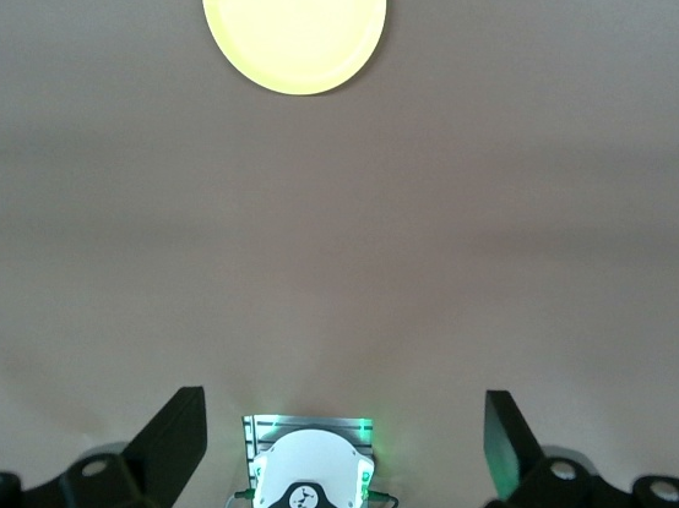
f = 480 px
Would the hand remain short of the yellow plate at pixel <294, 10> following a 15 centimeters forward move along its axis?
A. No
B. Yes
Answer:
B
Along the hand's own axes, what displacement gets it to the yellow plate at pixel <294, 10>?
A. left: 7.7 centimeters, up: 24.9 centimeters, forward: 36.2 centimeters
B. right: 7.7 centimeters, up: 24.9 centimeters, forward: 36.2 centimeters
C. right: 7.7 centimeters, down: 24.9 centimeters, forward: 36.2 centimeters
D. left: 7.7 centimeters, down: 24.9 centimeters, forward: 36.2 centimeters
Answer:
A
